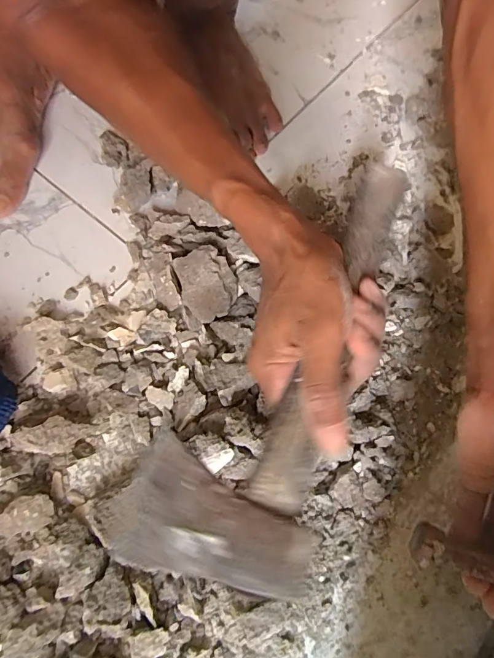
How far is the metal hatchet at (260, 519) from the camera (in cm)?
26.2
